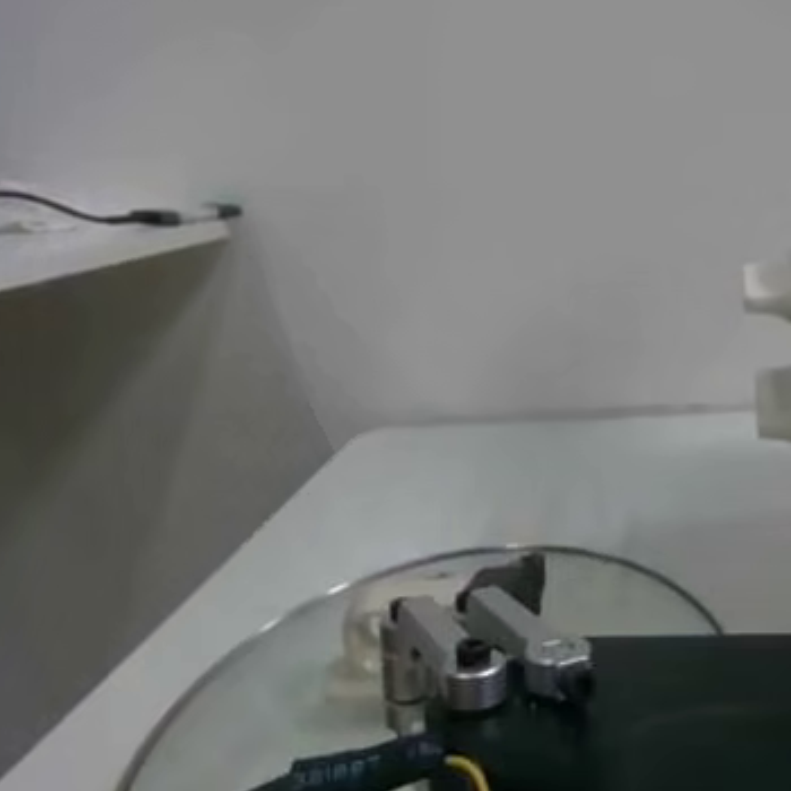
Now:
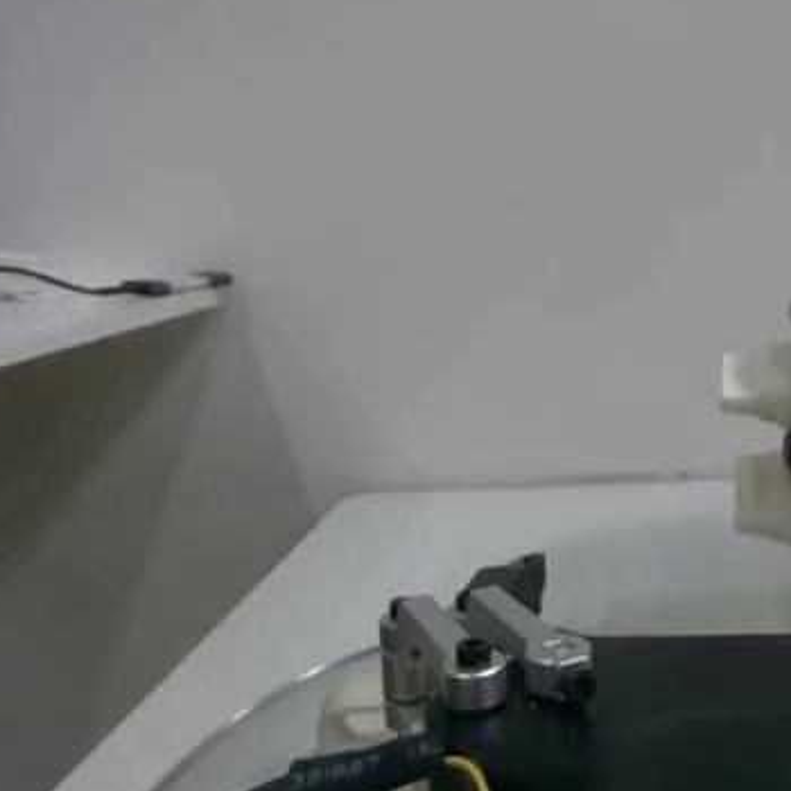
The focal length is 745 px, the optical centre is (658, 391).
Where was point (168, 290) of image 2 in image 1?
[178, 220]
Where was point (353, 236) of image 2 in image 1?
[362, 164]
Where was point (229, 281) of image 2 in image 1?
[238, 212]
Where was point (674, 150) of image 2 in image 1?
[689, 70]
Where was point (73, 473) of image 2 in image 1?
[91, 409]
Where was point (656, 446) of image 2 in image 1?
[671, 378]
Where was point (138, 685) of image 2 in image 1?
[164, 618]
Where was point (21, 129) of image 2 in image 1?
[20, 56]
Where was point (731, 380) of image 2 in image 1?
[754, 283]
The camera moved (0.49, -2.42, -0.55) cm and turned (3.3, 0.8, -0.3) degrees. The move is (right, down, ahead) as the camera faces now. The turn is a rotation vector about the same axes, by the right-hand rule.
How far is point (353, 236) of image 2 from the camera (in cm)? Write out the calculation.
Same point in image 1: (362, 164)
Lens distortion: small
With the camera's turn undone = (362, 164) rotated by (-3.3, -0.8, 0.3) degrees = (356, 207)
Parallax in y = 207 - 236 = -29 px
Pixels from centre = 207 - 391 = -184 px
Depth = (focal length · move down - pixels from centre · move ahead) / parallax = (745 · (-2.42) - (-184) · (-0.55)) / (-29) = (-1802.9 - 101.2) / (-29) = -1904.1 / (-29) = 65.7 cm
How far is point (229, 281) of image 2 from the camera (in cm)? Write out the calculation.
Same point in image 1: (238, 212)
Lens distortion: small
With the camera's turn undone = (238, 212) rotated by (-3.3, -0.8, 0.3) degrees = (230, 253)
Parallax in y = 253 - 281 = -28 px
Pixels from centre = 253 - 391 = -138 px
Depth = (focal length · move down - pixels from centre · move ahead) / parallax = (745 · (-2.42) - (-138) · (-0.55)) / (-28) = (-1802.9 - 75.9) / (-28) = -1878.8 / (-28) = 67.1 cm
